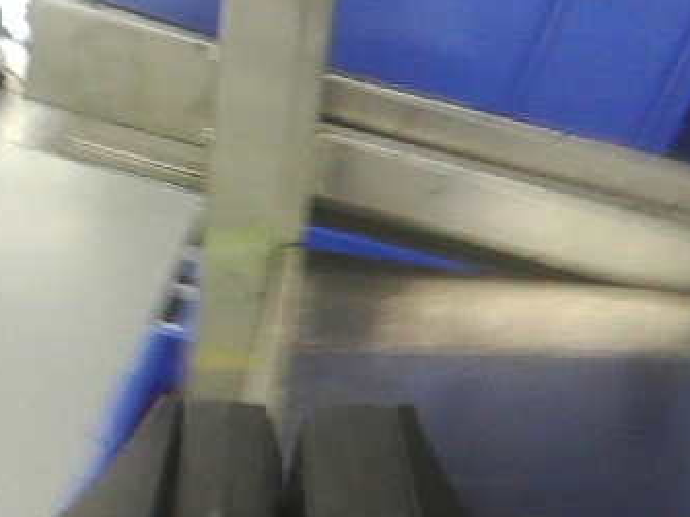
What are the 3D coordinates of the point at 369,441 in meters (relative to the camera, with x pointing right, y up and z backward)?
(0.002, -0.019, -0.107)

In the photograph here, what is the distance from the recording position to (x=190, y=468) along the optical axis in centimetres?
10.5

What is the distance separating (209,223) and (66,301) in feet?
4.887

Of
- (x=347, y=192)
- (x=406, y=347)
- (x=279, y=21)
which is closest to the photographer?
(x=406, y=347)

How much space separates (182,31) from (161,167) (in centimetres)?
8.8

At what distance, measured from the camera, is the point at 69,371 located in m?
1.776

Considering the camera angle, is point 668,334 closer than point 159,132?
Yes

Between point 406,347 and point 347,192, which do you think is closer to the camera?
point 406,347

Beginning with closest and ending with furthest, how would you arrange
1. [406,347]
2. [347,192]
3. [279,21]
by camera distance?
1. [406,347]
2. [279,21]
3. [347,192]

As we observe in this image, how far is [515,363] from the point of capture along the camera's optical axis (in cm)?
52.6

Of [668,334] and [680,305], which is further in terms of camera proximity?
[680,305]

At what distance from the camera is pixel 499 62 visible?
2.361 feet

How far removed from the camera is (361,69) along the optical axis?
713mm

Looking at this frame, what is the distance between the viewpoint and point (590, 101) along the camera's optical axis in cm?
73.9

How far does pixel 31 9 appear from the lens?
2.002 ft

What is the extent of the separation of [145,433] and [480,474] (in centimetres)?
32.9

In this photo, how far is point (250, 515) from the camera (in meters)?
0.099

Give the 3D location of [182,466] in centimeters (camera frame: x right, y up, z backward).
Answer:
(-1.7, -2.2, -10.5)

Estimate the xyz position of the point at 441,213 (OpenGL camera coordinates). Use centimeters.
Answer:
(5.9, 2.8, -63.2)

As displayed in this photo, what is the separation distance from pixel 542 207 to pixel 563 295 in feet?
0.186

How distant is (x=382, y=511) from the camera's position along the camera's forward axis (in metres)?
0.096

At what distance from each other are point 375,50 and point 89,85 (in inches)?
7.93

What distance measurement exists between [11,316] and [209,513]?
1.935 m
